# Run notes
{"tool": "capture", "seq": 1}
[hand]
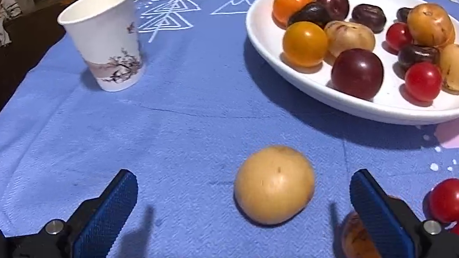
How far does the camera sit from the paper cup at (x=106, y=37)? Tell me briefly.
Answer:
Its depth is about 7.5 inches.
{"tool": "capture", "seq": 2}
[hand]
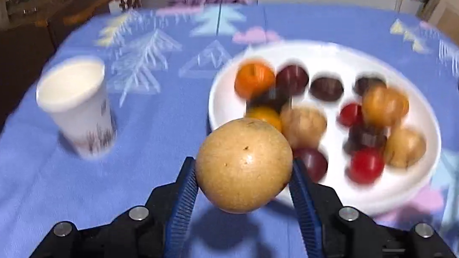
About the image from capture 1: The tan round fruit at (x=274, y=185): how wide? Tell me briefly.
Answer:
Somewhere near 1.7 inches.
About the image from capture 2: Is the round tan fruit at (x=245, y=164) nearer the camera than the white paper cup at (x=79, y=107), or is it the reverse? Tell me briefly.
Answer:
Should be the round tan fruit.
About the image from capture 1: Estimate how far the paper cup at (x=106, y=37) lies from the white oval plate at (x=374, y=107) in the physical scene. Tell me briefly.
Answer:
It comes to 8.0 inches.
